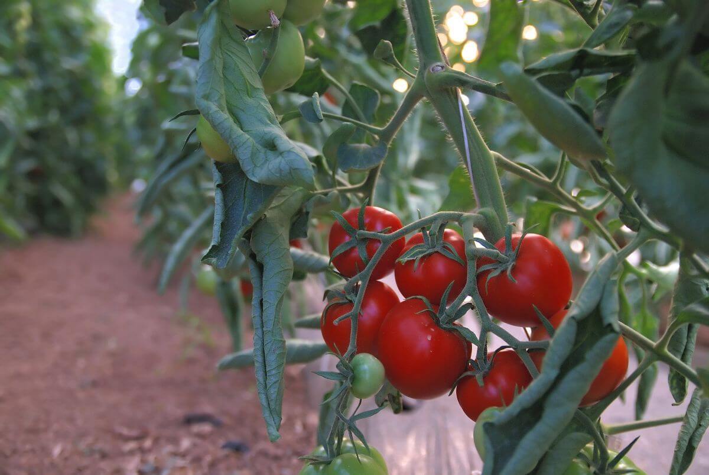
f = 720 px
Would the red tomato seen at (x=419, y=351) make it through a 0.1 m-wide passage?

yes

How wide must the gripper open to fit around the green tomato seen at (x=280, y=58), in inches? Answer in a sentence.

From the image, the width of the green tomato seen at (x=280, y=58) is estimated at 2.0 in.

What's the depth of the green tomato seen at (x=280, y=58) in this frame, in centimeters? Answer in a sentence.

The green tomato seen at (x=280, y=58) lies at roughly 53.6 cm from the camera.

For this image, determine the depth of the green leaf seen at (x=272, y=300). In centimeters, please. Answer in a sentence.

The green leaf seen at (x=272, y=300) has a depth from the camera of 48.8 cm.

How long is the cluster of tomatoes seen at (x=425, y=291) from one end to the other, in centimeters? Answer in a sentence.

The estimated length of the cluster of tomatoes seen at (x=425, y=291) is 21.6 cm.

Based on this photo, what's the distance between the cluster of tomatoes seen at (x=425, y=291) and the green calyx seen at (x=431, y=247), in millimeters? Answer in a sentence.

The cluster of tomatoes seen at (x=425, y=291) and the green calyx seen at (x=431, y=247) are 34 mm apart.

